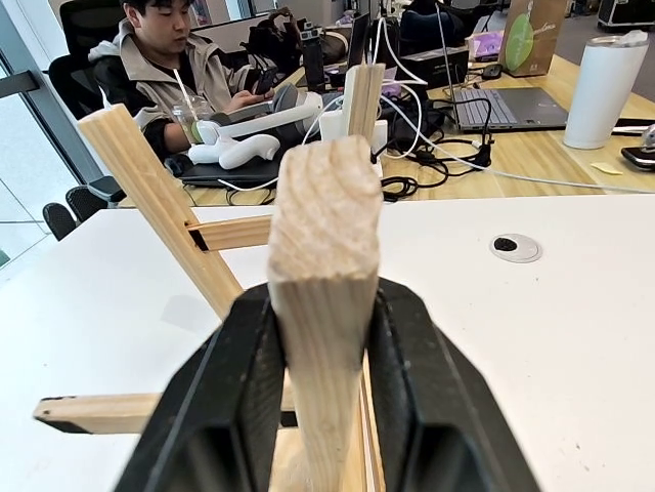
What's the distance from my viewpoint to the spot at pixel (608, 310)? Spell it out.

thirty-one centimetres

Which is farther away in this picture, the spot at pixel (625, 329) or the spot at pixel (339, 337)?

the spot at pixel (625, 329)

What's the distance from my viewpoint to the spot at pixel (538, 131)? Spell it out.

sixty-six centimetres

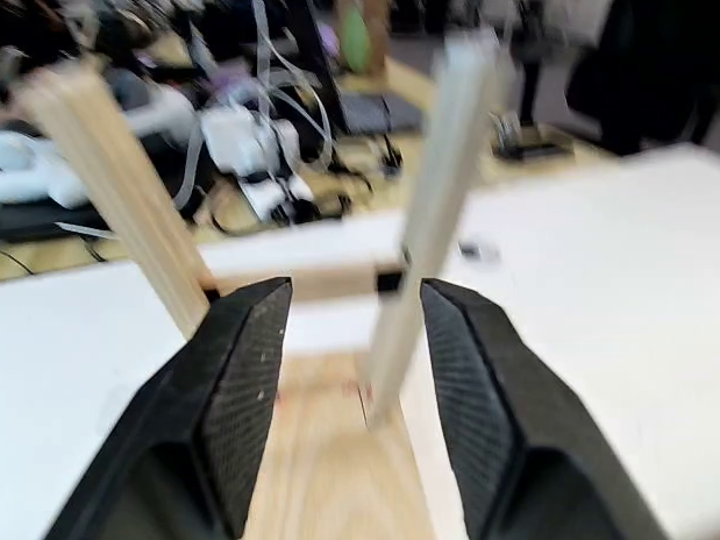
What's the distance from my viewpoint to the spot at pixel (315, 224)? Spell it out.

fifty-three centimetres

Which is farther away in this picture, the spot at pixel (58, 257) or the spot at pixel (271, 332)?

the spot at pixel (58, 257)

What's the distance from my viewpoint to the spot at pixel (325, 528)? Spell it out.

twenty-one centimetres

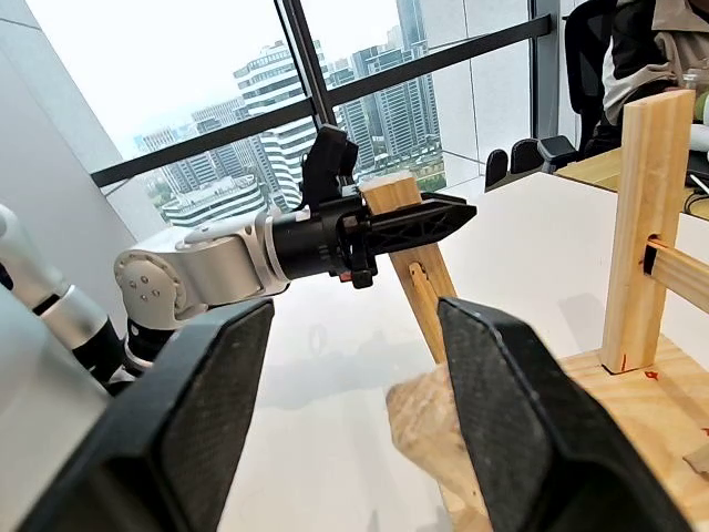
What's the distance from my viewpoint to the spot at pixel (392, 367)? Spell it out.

forty centimetres

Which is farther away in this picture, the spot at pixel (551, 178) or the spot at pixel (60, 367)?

the spot at pixel (551, 178)

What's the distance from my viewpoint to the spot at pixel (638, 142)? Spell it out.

twenty centimetres

